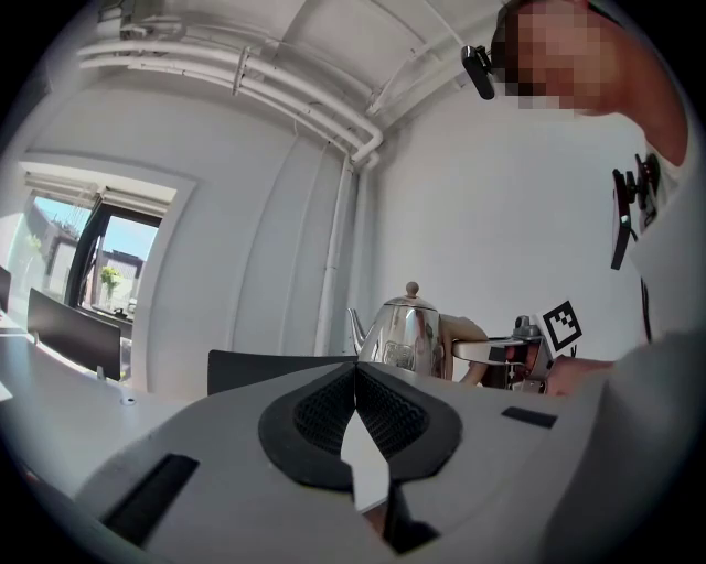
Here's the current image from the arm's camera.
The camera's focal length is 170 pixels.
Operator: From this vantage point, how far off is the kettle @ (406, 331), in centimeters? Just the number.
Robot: 22.6
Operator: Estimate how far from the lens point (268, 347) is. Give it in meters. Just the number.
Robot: 0.904
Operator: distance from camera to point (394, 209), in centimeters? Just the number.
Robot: 146.5
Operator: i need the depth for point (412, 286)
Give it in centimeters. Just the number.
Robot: 29.5
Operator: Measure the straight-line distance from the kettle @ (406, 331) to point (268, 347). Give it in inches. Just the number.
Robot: 37.7
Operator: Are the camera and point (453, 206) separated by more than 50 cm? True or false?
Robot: true
